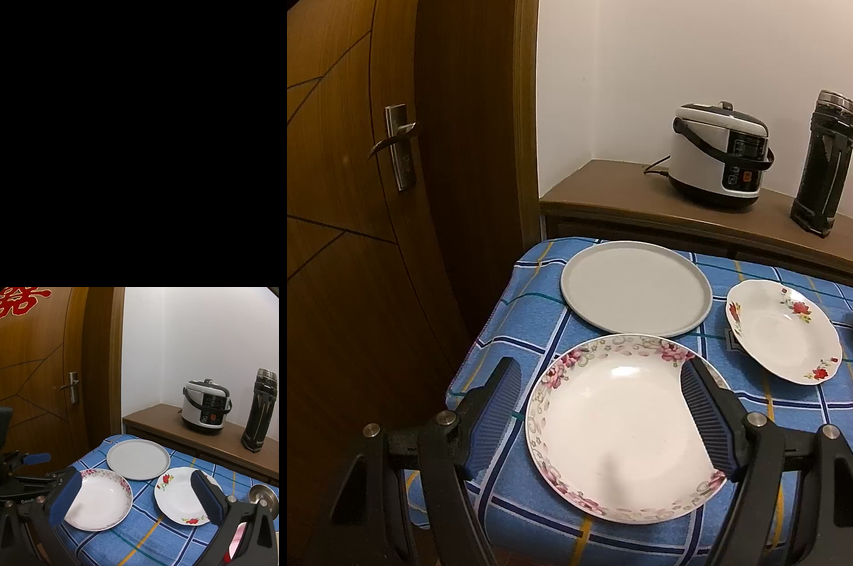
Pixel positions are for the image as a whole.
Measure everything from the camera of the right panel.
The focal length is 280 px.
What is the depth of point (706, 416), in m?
0.09
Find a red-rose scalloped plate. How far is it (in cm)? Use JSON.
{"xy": [785, 330], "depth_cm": 31.2}
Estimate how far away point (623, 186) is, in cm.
58.5
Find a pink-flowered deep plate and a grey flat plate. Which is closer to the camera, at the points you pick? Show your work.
Pink-flowered deep plate: pixel (619, 435), depth ≈ 20.9 cm
Grey flat plate: pixel (635, 287), depth ≈ 37.3 cm
Comparison: 20.9 < 37.3
Answer: pink-flowered deep plate
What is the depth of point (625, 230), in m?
0.50
